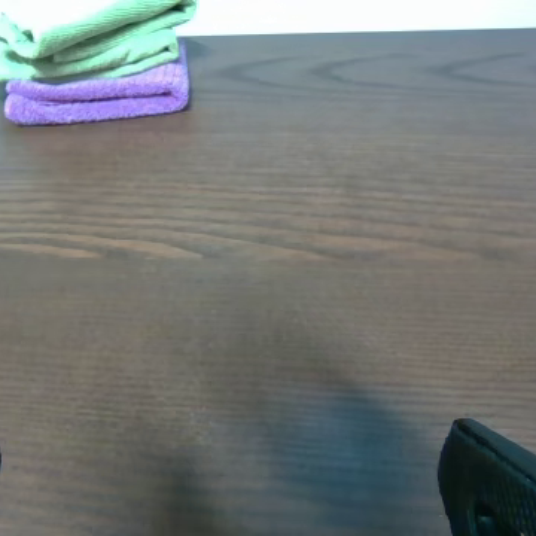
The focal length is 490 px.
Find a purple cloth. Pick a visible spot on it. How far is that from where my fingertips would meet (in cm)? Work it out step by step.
Where the fingertips would meet: pixel (210, 440), depth: about 9.5 cm
Purple cloth: pixel (146, 94), depth: about 40.5 cm
Forward = object depth - fingertip depth = 40.5 - 9.5 = 31.0 cm
Right of the fingertips: about -5.7 cm
Down from the fingertips: about -18.0 cm
Straight-line distance = sqrt(forward^2 + right^2 + down^2) = sqrt(31.0^2 + (-5.7)^2 + (-18.0)^2) = 36.3 cm
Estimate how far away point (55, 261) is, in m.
0.291
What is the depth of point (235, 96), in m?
0.430
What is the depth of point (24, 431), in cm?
21.5
